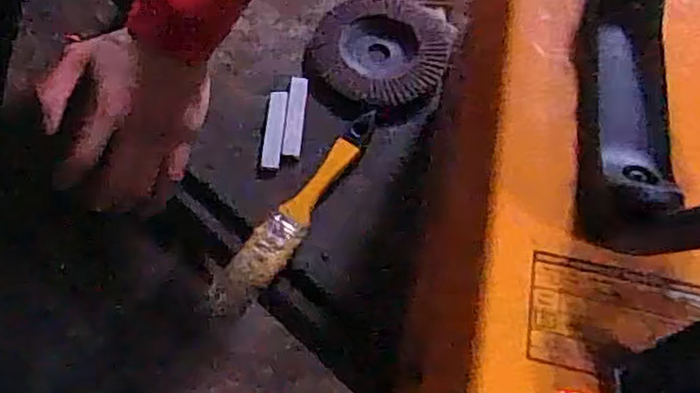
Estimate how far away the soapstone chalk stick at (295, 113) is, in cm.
47.7
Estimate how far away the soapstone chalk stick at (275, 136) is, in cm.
47.4
